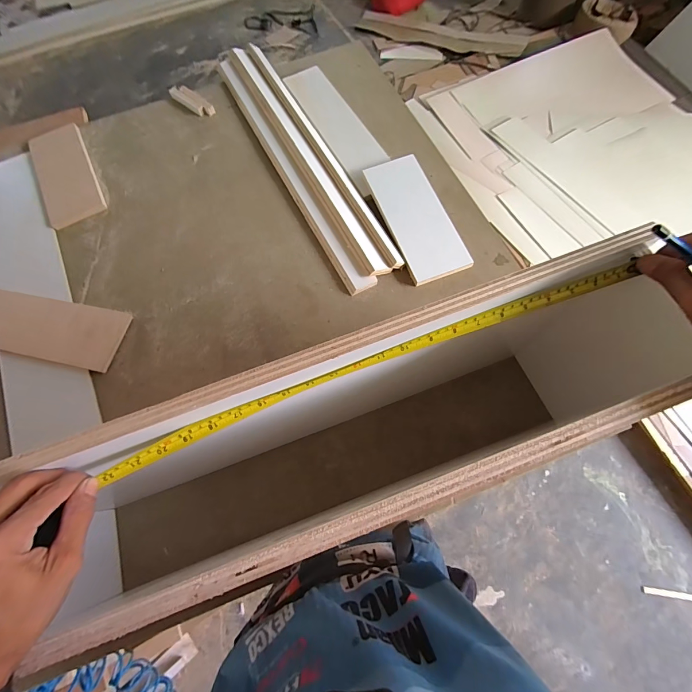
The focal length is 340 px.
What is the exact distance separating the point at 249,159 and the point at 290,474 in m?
0.736

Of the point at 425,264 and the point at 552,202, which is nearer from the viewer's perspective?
the point at 425,264

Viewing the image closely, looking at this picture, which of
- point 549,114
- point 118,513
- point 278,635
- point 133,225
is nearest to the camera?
point 278,635

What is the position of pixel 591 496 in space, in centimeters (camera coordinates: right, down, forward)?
(88.9, 54.6, 122.5)

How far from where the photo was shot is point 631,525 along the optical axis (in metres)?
1.182

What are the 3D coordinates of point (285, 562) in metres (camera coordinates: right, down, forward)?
(-0.048, 0.171, 0.267)

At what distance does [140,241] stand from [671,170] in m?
2.260

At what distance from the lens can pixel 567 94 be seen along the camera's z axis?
176.4cm

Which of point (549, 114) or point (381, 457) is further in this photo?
point (549, 114)

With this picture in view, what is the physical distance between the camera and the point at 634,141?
162.9 centimetres

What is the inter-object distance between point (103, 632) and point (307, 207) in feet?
2.415

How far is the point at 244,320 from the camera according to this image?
687 mm

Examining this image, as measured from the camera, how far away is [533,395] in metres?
0.604

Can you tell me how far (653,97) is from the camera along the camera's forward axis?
1.746m

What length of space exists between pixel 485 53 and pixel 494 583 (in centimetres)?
267.1

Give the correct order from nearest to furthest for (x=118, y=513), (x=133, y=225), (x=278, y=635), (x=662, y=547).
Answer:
(x=278, y=635)
(x=118, y=513)
(x=133, y=225)
(x=662, y=547)

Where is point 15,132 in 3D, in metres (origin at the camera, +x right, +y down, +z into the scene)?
(-0.816, -0.528, 0.835)

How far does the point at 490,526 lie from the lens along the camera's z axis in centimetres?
120.8

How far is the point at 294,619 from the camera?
0.369m

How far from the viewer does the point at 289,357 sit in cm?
30.7

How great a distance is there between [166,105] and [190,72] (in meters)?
1.584

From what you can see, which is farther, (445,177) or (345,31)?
(345,31)

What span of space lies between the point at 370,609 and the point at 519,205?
5.658 feet
